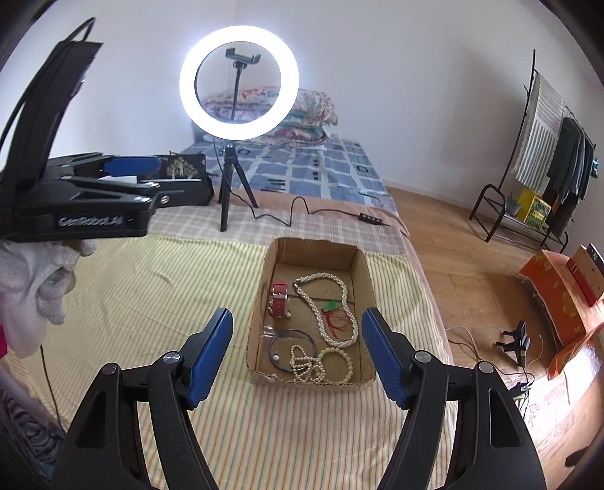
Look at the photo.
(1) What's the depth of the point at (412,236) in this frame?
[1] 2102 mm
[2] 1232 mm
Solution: 2
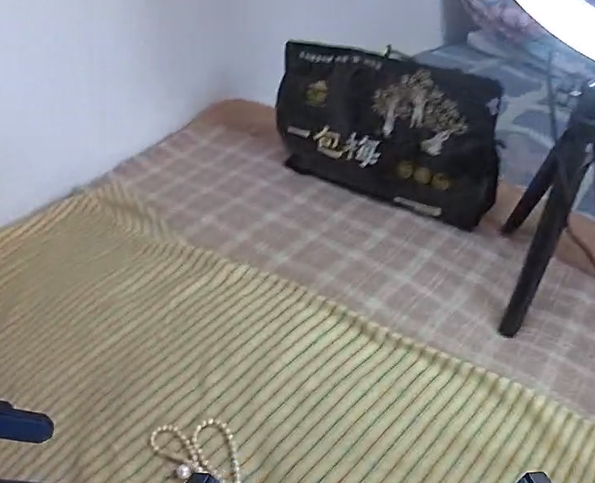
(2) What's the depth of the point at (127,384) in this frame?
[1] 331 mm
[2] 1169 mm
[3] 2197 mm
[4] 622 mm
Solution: 1
